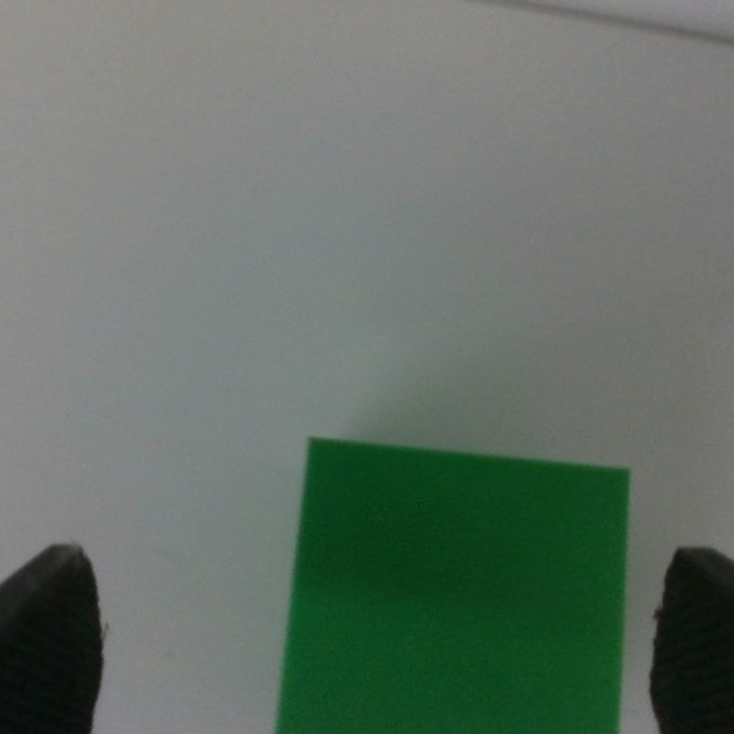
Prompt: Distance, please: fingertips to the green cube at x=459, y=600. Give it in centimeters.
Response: 2.3 cm

